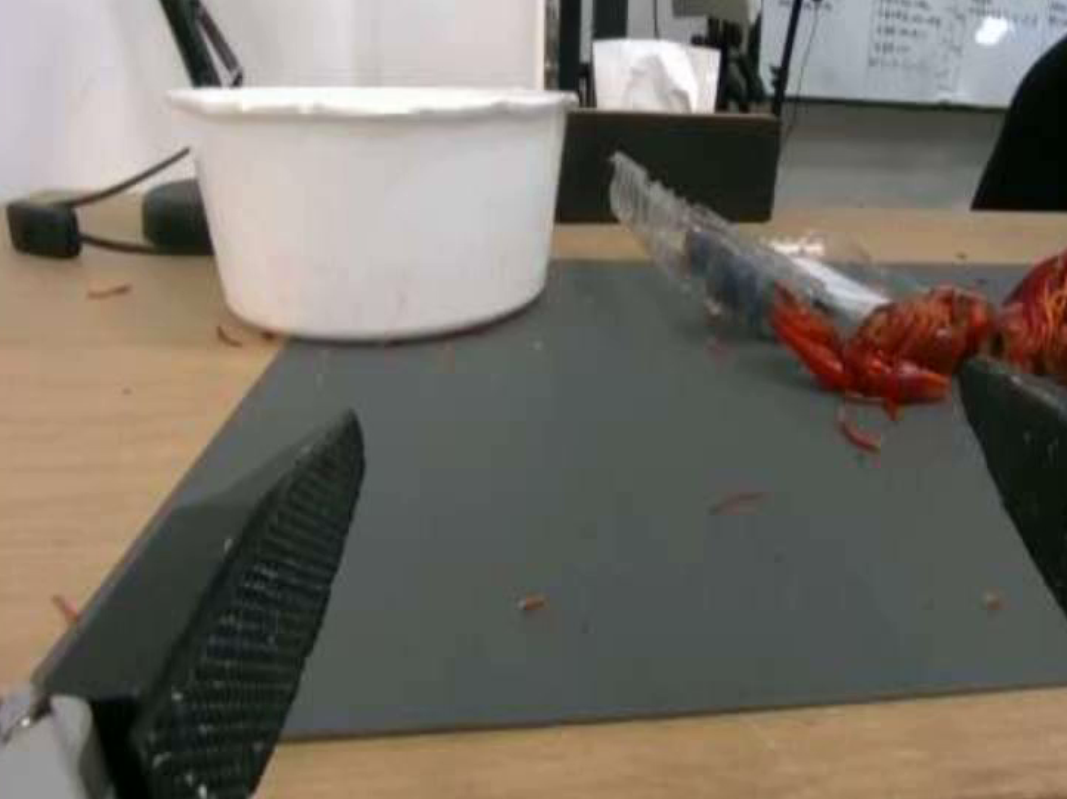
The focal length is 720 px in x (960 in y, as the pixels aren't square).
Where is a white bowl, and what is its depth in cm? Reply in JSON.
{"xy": [373, 210], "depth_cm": 33.1}
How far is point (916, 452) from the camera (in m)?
0.290
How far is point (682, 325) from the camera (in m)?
0.413
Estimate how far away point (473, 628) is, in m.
0.192
